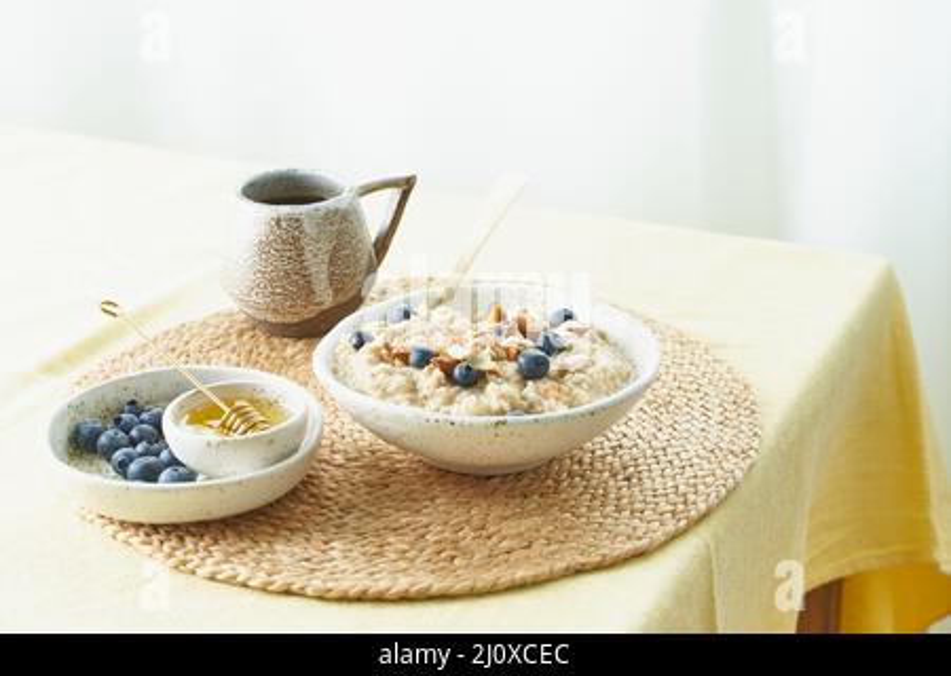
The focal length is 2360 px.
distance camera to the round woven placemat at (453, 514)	120 cm.
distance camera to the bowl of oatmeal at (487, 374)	121 cm.
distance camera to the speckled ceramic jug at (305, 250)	136 cm.
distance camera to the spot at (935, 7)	182 cm.
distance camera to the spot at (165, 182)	171 cm.
